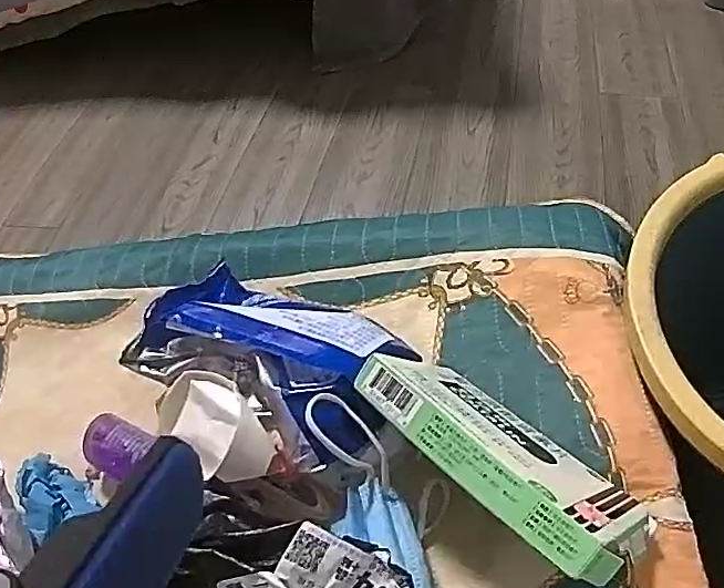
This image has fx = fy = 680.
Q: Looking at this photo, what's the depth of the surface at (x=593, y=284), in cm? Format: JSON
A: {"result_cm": 37.2}
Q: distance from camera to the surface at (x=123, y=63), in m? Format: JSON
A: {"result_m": 1.140}
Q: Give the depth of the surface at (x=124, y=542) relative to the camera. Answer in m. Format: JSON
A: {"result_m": 0.088}
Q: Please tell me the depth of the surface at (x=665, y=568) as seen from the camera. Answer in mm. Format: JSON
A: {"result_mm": 266}
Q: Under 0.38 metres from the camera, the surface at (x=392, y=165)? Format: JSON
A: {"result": false}
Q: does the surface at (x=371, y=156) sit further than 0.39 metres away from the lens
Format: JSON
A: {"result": true}
